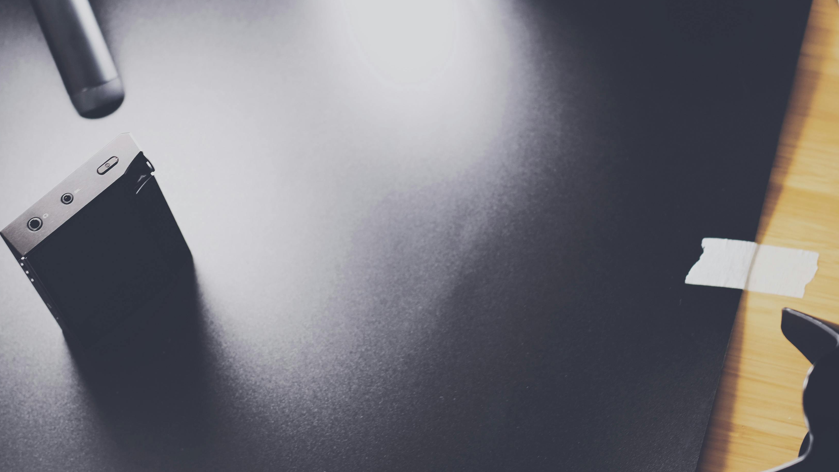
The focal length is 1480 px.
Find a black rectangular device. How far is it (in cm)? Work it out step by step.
Position in the image: (101, 242)
Edge pixels: (67, 336), (136, 143)
Apparent size = √((136 − 67)² + (336 − 143)²) = 205 px
True size ≈ 9.1 cm
Depth = focal length × true size / apparent size = 1480 × 9.1 / 205 = 65.7 cm
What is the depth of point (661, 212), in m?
0.719
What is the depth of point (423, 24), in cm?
78.2
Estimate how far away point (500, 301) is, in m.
0.701
